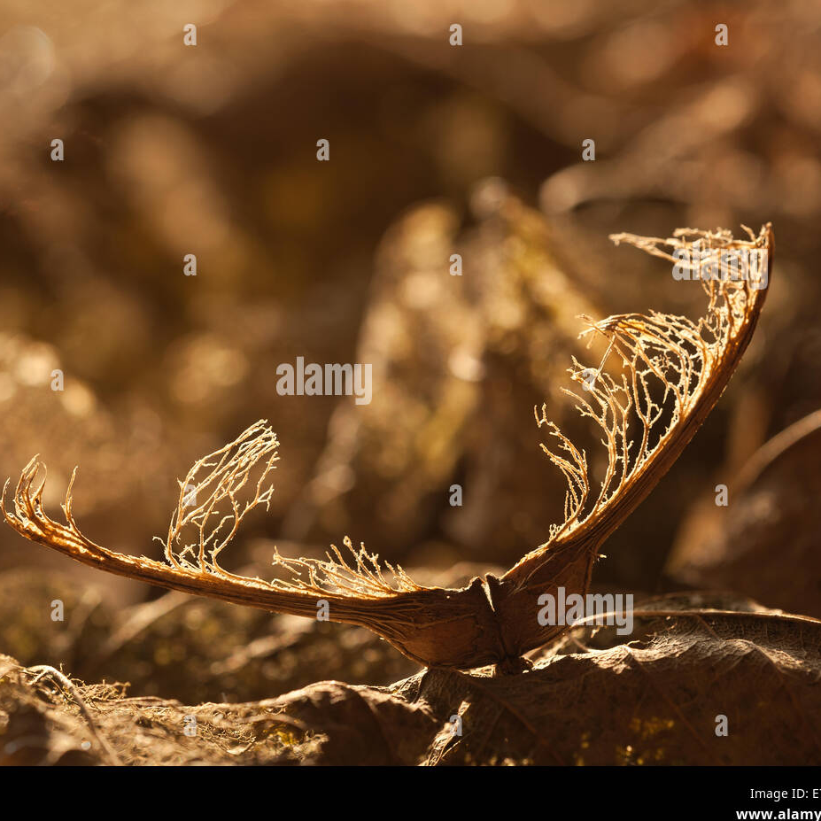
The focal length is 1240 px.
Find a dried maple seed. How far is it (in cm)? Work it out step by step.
Position in the image: (490, 603)
Endpoints: (47, 546), (755, 327)
Size in pixels = √((755 − 47)² + (546 − 327)²) = 741 px
True size ≈ 5.2 cm
Depth = focal length × true size / size in pixels = 1240 × 5.2 / 741 = 8.7 cm
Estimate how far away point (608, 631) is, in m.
0.094
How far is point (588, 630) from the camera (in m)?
0.093
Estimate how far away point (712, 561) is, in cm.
11.3
